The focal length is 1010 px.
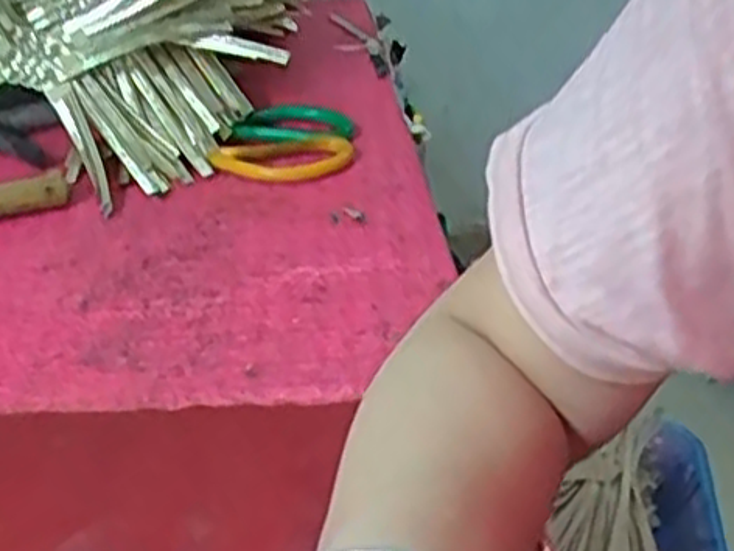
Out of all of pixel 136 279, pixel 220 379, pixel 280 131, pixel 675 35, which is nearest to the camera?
pixel 675 35

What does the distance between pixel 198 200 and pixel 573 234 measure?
1.261ft

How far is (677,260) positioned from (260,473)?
210mm

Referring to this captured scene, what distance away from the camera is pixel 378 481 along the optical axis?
275mm

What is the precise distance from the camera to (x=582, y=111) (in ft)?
1.001

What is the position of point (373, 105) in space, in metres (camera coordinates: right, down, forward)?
(0.005, -0.127, 0.752)

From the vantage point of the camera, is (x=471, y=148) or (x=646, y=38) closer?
(x=646, y=38)

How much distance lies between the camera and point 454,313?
1.157 feet

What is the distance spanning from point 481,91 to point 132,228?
1.058 meters

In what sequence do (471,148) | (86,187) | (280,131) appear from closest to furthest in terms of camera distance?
(86,187), (280,131), (471,148)

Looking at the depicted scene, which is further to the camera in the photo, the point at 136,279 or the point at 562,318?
the point at 136,279

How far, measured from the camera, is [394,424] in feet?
1.008

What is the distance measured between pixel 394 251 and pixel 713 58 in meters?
0.341

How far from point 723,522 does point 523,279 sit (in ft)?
2.975

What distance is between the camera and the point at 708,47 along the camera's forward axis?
25.8cm

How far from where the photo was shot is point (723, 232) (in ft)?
0.902

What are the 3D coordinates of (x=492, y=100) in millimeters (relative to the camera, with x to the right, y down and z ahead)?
(197, -276, 1597)

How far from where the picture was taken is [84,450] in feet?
1.432

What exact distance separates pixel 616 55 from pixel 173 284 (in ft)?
1.092

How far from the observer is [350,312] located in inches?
21.54

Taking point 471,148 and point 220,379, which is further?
point 471,148

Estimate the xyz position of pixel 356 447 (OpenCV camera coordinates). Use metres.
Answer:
(-0.003, 0.052, 0.304)

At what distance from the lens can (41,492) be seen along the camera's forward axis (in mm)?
407
